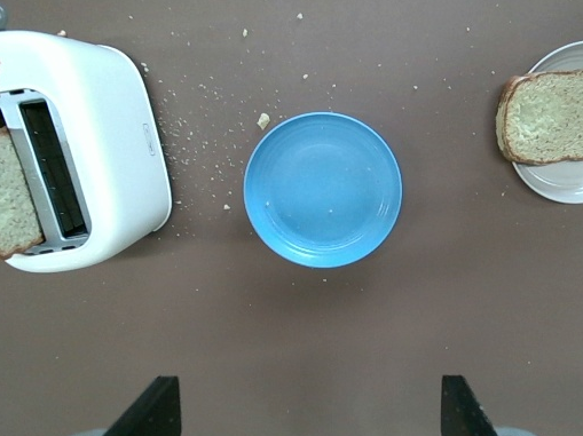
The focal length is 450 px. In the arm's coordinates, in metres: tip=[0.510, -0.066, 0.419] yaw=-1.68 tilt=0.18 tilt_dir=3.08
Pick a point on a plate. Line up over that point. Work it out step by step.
Plate: pixel (322, 173)
Where the gripper would land: (328, 178)
Error right in the picture ≈ -0.009 m
Error up in the picture ≈ 0.006 m
Picture right, in the arm's axes = (cos(yaw), sin(yaw)) = (cos(-1.68), sin(-1.68)) = (-0.109, -0.994)
Picture up, in the arm's axes = (-sin(yaw), cos(yaw)) = (0.994, -0.109)
Move = error right * picture right + error up * picture up = -0.009 * (-0.109, -0.994) + 0.006 * (0.994, -0.109) = (0.007, 0.008) m
New position = tip + move = (0.510, -0.066) + (0.007, 0.008) = (0.517, -0.058) m
Distance to move = sqrt(0.007^2 + 0.008^2) = 0.011 m
Lined up before the move (within 0.02 m)? 0.011 < 0.02, so yes
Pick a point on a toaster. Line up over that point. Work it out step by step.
Toaster: pixel (70, 98)
Where the gripper would land: (328, 178)
Error right in the picture ≈ -0.226 m
Error up in the picture ≈ 0.106 m
Picture right, in the arm's axes = (cos(yaw), sin(yaw)) = (cos(-1.68), sin(-1.68)) = (-0.109, -0.994)
Picture up, in the arm's axes = (-sin(yaw), cos(yaw)) = (0.994, -0.109)
Move = error right * picture right + error up * picture up = -0.226 * (-0.109, -0.994) + 0.106 * (0.994, -0.109) = (0.130, 0.213) m
New position = tip + move = (0.510, -0.066) + (0.130, 0.213) = (0.640, 0.147) m
Distance to move = sqrt(0.130^2 + 0.213^2) = 0.250 m
Lined up before the move (within 0.02 m)? 0.250 >= 0.02, so no
